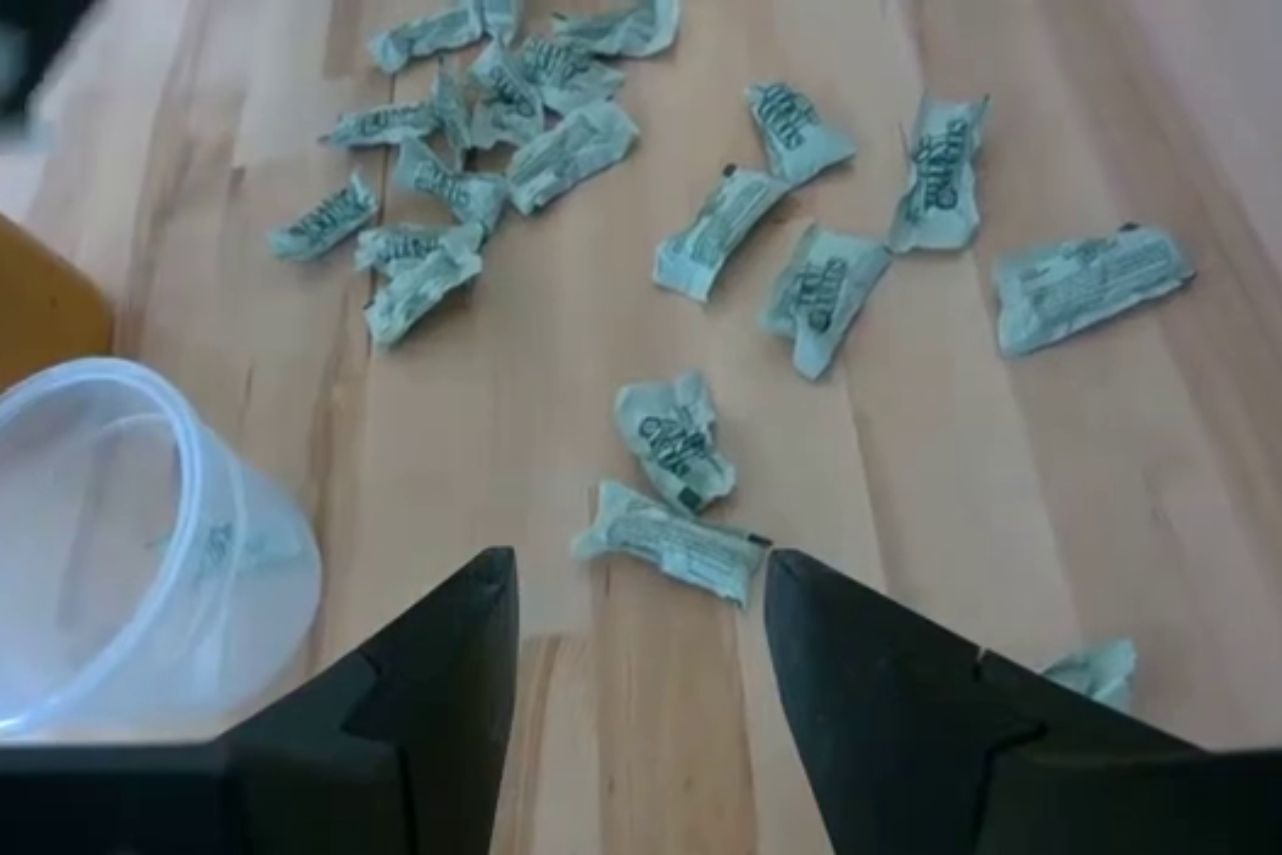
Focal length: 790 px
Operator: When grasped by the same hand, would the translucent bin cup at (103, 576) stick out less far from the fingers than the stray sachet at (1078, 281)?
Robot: No.
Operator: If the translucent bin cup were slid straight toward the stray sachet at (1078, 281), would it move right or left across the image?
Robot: Right.
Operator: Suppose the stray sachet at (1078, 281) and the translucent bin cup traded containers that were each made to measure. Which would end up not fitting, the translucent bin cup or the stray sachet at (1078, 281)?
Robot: The translucent bin cup.
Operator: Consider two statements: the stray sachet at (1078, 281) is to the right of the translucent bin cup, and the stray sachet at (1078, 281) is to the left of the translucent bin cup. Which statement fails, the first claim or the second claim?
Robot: The second claim.
